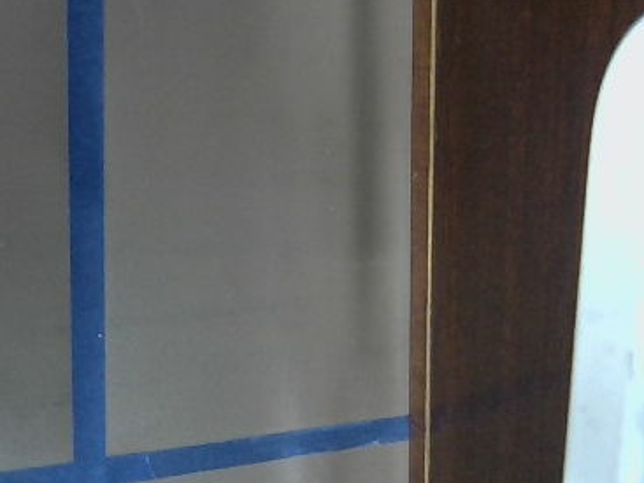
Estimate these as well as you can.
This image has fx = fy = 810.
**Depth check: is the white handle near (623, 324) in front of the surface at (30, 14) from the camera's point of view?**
Yes

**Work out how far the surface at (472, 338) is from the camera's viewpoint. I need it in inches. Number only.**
10.0

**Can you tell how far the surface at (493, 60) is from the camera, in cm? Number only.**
22.5

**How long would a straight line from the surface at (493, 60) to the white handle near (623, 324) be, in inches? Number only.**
4.6

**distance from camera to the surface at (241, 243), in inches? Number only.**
9.9

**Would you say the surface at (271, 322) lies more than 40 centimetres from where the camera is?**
No

